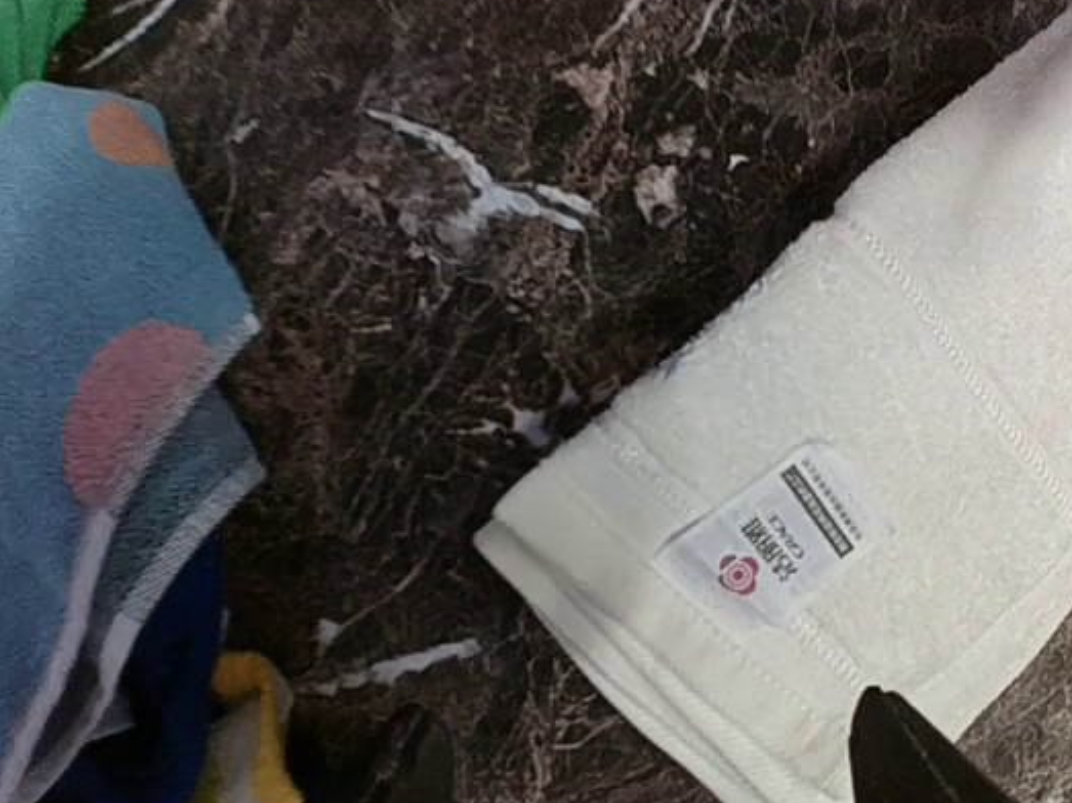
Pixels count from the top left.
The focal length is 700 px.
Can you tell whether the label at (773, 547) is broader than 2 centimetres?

Yep.

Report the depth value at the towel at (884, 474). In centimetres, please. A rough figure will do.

Looks like 16 centimetres.

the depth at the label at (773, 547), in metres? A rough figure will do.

It's 0.15 metres away.

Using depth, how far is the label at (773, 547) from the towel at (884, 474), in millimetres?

Just about 31 millimetres.

